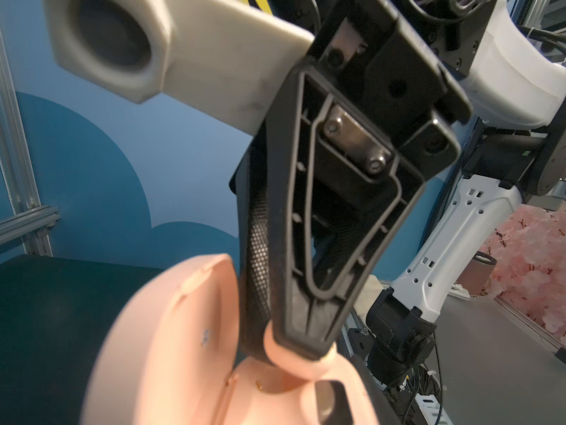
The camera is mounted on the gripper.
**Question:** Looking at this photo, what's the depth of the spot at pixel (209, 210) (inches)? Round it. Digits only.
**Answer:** 23

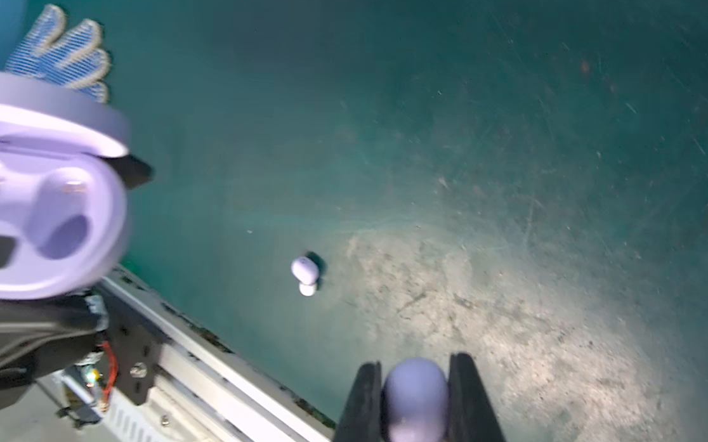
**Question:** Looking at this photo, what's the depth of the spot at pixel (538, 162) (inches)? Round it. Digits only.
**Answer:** 10

